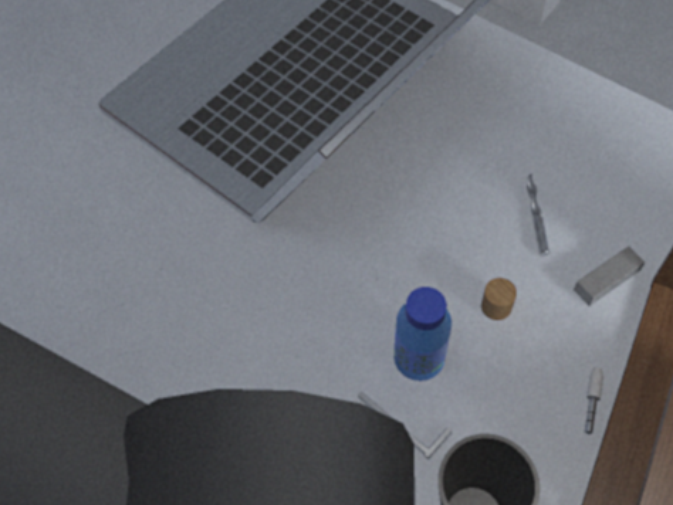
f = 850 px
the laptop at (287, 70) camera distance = 0.85 m
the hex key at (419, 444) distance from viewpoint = 0.66 m
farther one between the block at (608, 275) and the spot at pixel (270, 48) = The spot at pixel (270, 48)
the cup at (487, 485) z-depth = 0.63 m
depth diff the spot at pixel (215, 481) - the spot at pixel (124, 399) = -0.06 m
